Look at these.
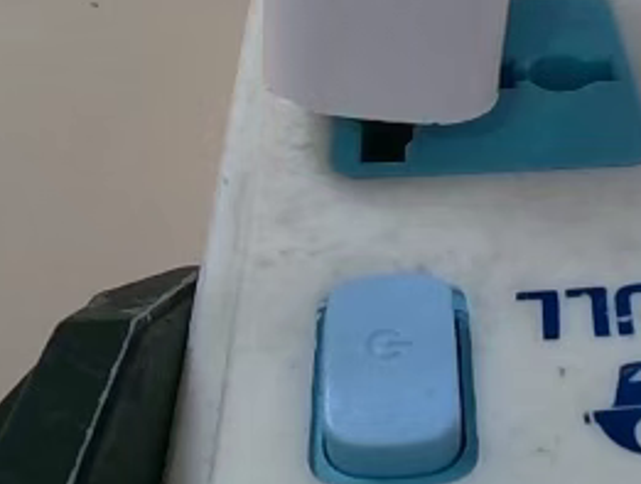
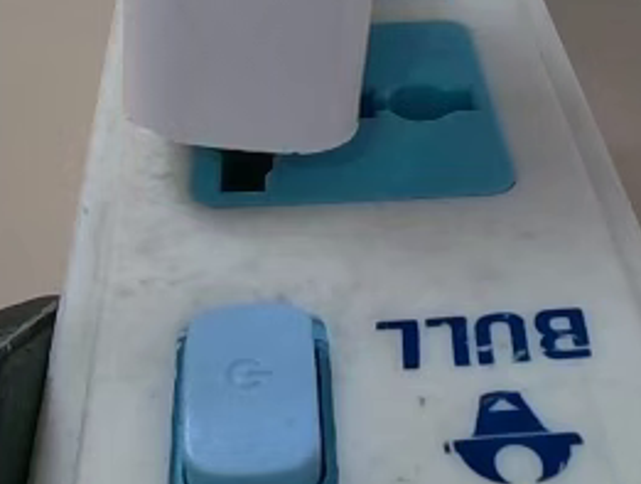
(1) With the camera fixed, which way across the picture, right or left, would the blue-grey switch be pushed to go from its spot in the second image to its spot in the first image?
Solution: right
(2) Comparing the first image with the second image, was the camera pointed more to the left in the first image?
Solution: yes
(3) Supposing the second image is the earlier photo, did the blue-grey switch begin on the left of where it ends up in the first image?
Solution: yes
